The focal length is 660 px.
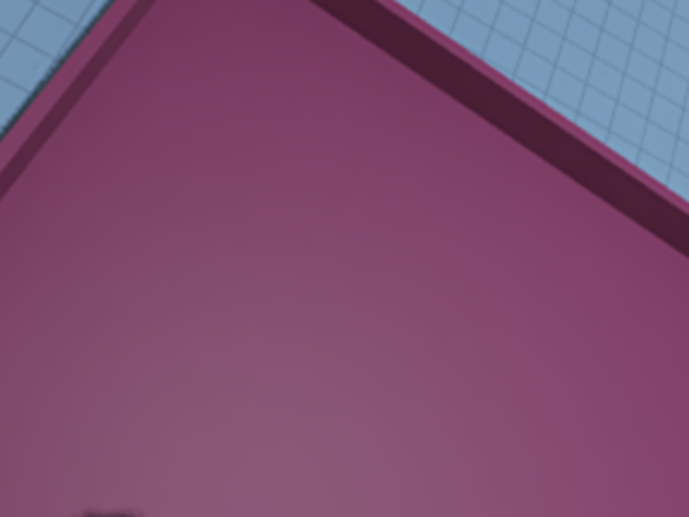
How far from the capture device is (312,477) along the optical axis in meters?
0.197

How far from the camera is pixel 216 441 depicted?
187 mm

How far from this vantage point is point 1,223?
177 millimetres

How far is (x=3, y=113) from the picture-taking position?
0.189 meters

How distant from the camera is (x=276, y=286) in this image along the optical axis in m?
0.209

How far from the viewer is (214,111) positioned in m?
0.217

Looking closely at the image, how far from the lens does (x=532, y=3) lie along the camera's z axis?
0.295 metres

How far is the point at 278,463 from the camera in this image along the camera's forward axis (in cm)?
19.3

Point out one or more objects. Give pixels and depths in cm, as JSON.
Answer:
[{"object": "tray", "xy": [302, 396], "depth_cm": 20.2}]
